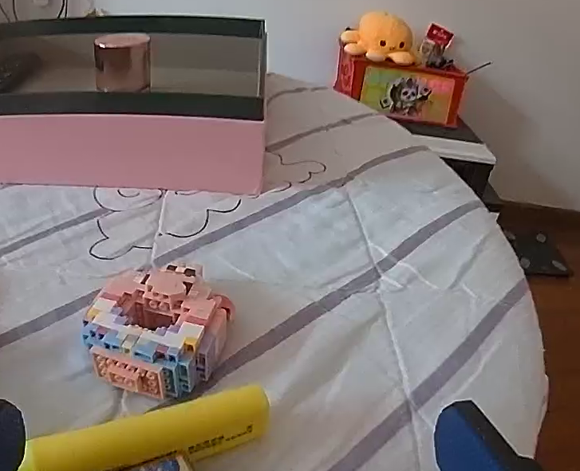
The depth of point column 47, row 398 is 0.156 metres.
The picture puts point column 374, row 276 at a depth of 0.234 metres.
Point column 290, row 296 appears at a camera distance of 0.215 metres.
